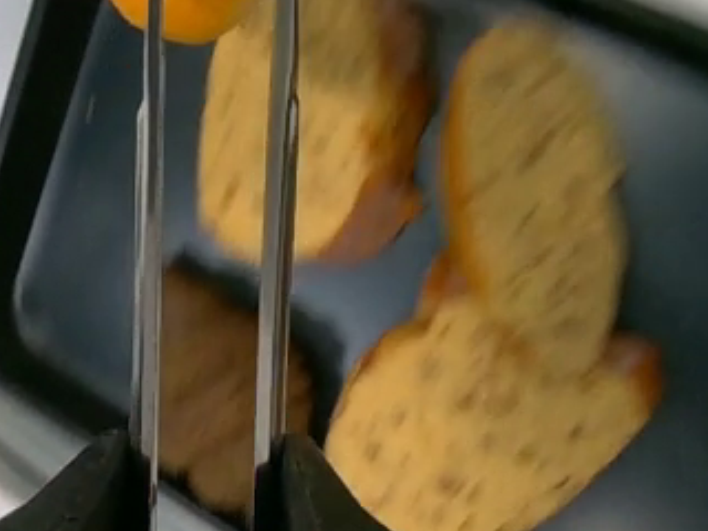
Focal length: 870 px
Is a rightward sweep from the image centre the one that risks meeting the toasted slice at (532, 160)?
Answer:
yes
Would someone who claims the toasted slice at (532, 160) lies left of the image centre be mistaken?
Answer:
yes
